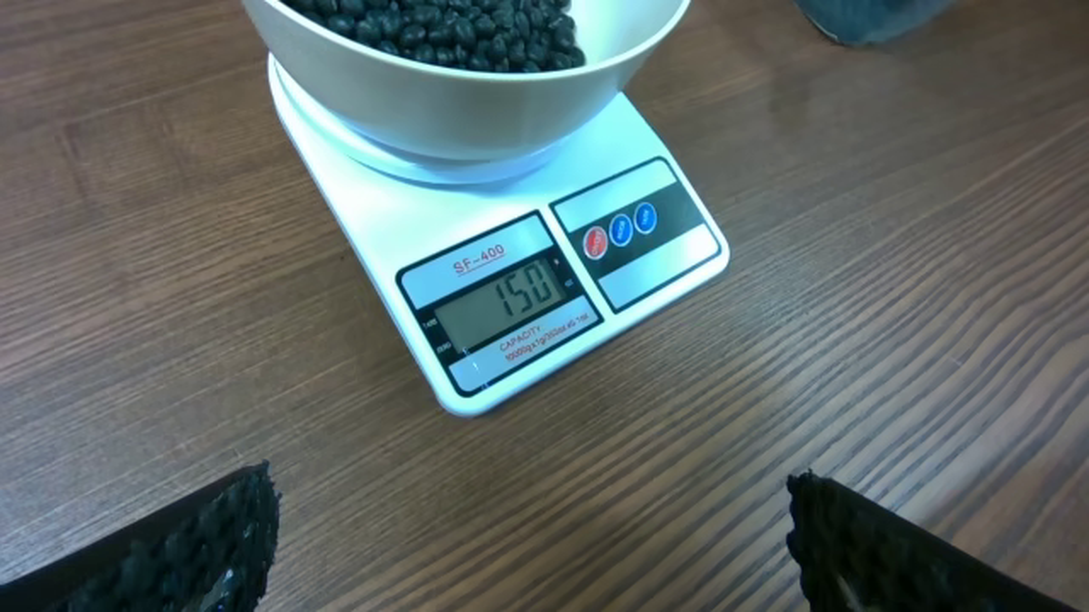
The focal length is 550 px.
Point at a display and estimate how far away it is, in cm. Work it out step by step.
Position in the image: (516, 296)
Opposite edges: (446, 330), (554, 276)
Size in the image = √((554 − 446)² + (330 − 276)²) = 121 px
Real size ≈ 5.0 cm
Distance = focal length × real size ÷ size in the image = 550 × 5.0 ÷ 121 = 22.7 cm
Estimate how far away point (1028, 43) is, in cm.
42.6
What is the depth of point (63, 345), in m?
0.197
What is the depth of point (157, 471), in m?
0.189
